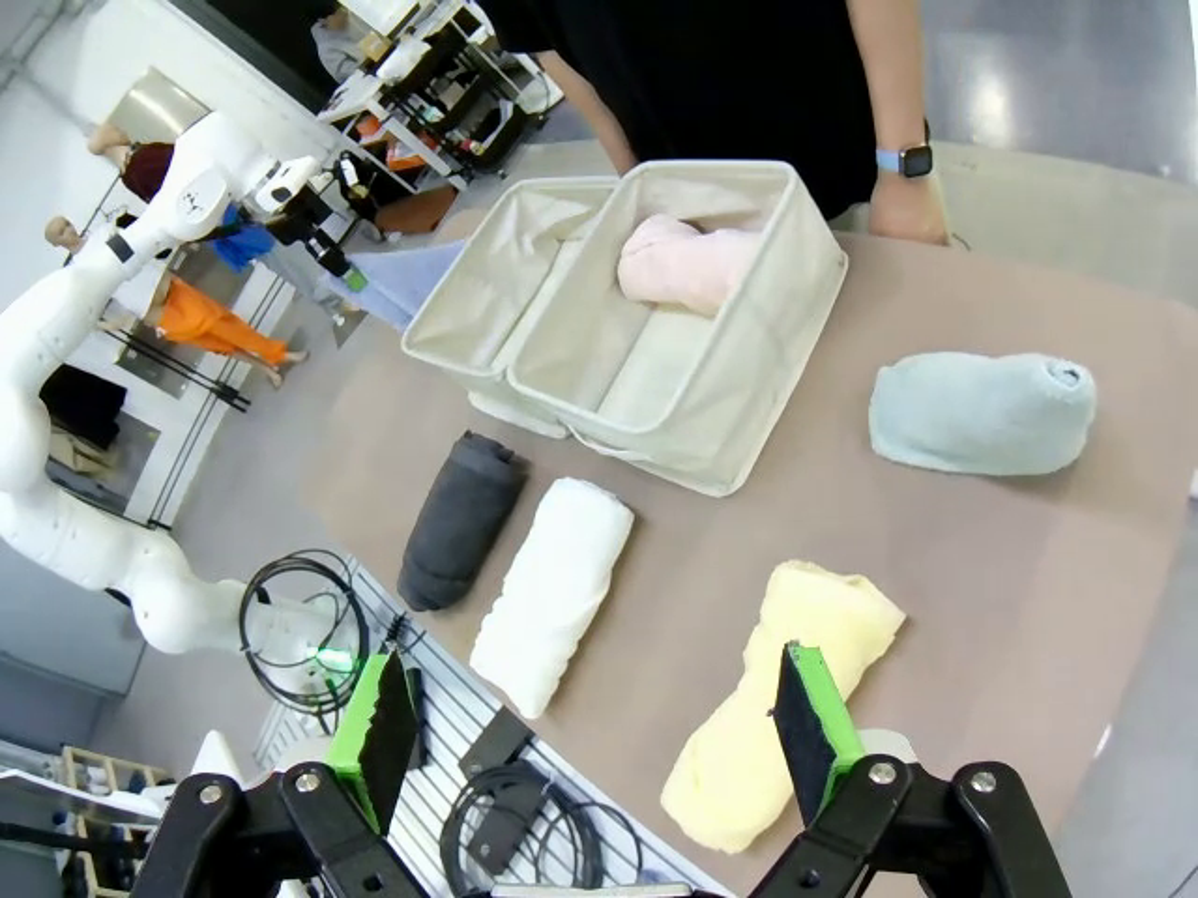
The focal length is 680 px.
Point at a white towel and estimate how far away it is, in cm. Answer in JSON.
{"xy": [558, 575], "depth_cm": 61.0}
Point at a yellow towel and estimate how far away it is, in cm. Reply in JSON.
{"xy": [725, 790], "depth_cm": 44.2}
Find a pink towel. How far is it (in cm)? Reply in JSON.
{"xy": [671, 262], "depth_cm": 62.8}
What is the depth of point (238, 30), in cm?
301.0
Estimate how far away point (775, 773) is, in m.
0.439
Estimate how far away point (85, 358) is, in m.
3.344
